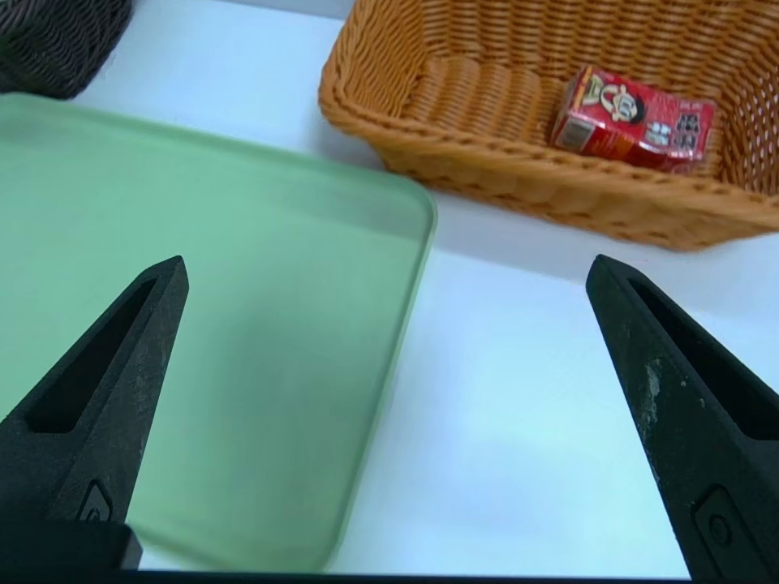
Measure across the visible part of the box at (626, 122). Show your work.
True span: about 9.1 cm
Endpoints: (563, 103), (706, 147)
Span in pixels = sqrt((706 - 563)^2 + (147 - 103)^2) = 150 px
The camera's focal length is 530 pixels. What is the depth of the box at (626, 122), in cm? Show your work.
Distance = focal length * true span / span in pixels = 530 * 9.1 / 150 = 32.2 cm
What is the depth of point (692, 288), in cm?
32.9
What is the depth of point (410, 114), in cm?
39.4
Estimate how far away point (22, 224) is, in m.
0.380
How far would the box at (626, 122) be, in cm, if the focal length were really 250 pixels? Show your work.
Distance = focal length * true span / span in pixels = 250 * 9.1 / 150 = 15.2 cm
